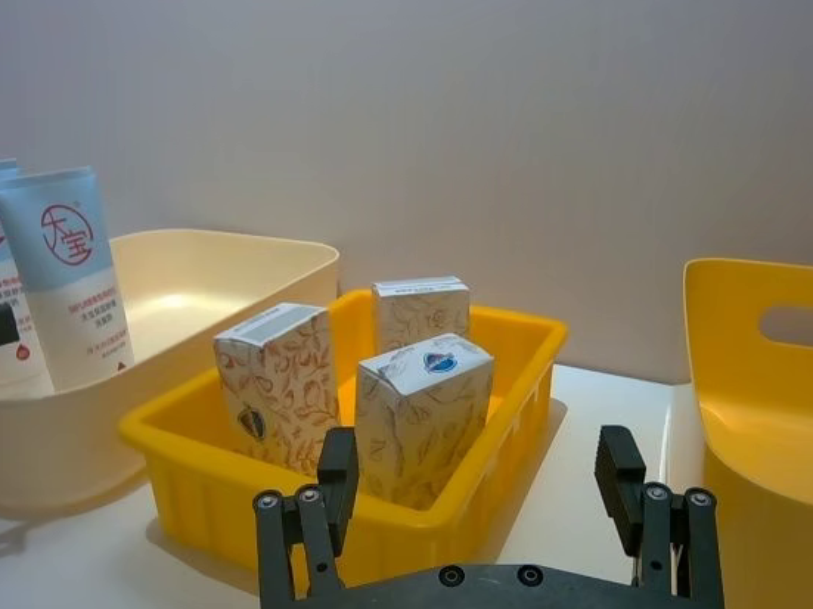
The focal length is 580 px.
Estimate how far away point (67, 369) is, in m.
0.373
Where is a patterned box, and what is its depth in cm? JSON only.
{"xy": [275, 359], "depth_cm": 30.8}
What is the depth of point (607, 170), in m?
0.455
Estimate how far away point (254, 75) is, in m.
0.547
